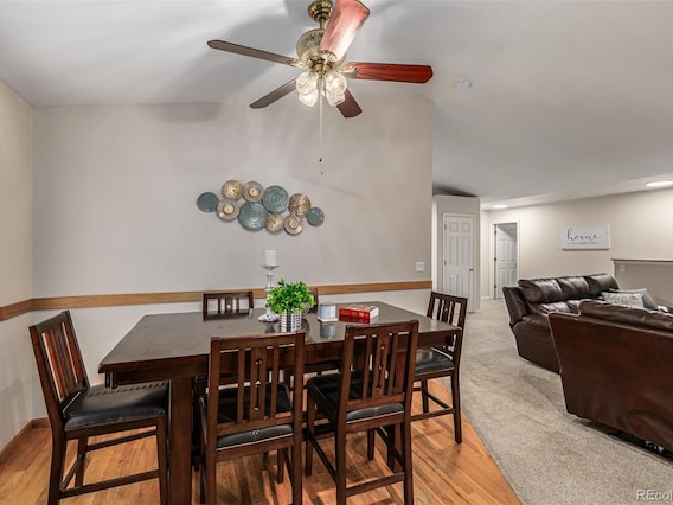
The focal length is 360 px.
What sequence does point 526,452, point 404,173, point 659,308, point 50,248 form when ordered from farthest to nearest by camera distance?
point 659,308 → point 404,173 → point 50,248 → point 526,452

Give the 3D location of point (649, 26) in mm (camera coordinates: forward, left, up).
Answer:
(2359, -2047, 1475)

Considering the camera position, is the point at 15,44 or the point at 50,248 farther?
the point at 50,248

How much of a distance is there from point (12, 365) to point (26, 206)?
3.66 feet

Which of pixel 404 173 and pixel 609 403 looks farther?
pixel 404 173

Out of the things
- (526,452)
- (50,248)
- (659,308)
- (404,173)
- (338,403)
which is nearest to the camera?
(338,403)

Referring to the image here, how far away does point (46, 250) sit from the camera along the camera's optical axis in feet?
8.94

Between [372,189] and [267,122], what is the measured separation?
1195mm

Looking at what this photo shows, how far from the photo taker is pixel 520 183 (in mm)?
5742

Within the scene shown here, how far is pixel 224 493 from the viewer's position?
1.92 m

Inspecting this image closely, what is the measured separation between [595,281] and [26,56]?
6216mm

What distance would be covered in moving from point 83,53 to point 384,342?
2.39 meters

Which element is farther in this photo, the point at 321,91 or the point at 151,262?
the point at 151,262

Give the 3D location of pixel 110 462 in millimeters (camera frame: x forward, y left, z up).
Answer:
(2208, 1394, -1298)

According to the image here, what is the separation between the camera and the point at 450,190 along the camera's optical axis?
7.10 m

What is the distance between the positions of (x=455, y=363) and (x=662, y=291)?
494cm

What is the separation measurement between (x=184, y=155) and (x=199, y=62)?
85 cm

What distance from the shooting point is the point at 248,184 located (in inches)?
126

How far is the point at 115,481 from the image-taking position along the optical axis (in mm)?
1604

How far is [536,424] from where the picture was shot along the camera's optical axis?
8.75 feet

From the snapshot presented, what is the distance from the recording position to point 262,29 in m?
2.21

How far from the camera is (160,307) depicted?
9.83ft

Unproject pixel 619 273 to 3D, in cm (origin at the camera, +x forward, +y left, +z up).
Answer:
(604, -473, -35)
